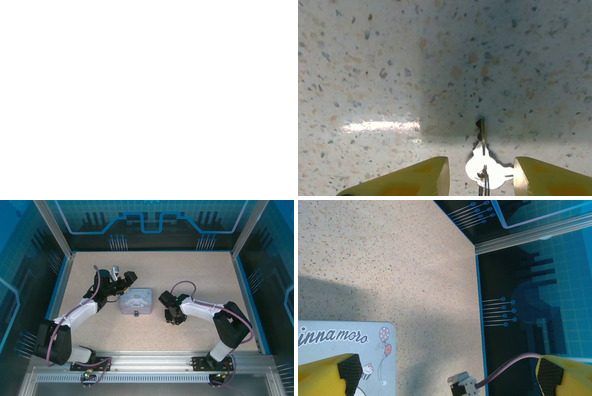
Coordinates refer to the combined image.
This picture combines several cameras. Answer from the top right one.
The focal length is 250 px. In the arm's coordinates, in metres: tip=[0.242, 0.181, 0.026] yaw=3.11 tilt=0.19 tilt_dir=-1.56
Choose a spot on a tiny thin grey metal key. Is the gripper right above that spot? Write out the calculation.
Tiny thin grey metal key: at (481, 159)
Spot straight below the gripper: (481, 145)
Offset right in the image ~ 0.000 m
Offset up in the image ~ -0.006 m
Image right, in the arm's axes = (cos(yaw), sin(yaw)) = (cos(3.11), sin(3.11)) = (-1.000, 0.032)
Image up, in the arm's axes = (-sin(yaw), cos(yaw)) = (-0.032, -1.000)
Move = offset right * image right + offset up * image up = 0.000 * (-1.000, 0.032) + (-0.006) * (-0.032, -1.000) = (0.000, 0.006) m
Target = tip + move = (0.242, 0.181) + (0.000, 0.006) = (0.242, 0.187) m
Length of the move = sqrt(0.000**2 + 0.006**2) = 0.006 m
Lined up (within 0.02 m)? 0.006 < 0.02, so yes
